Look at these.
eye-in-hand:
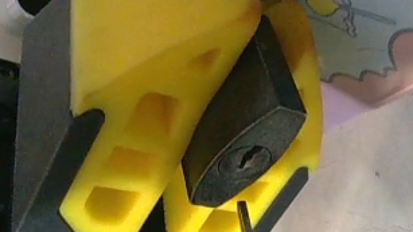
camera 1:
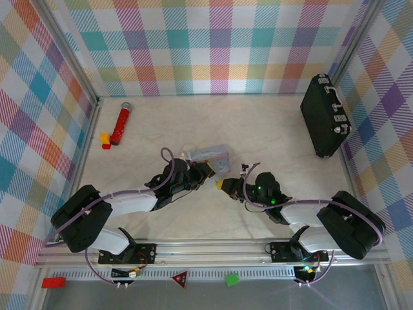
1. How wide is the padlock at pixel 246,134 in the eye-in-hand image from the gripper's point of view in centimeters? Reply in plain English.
Somewhere near 1.8 cm.
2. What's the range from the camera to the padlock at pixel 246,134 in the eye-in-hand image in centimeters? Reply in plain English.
I'd say 9.9 cm.
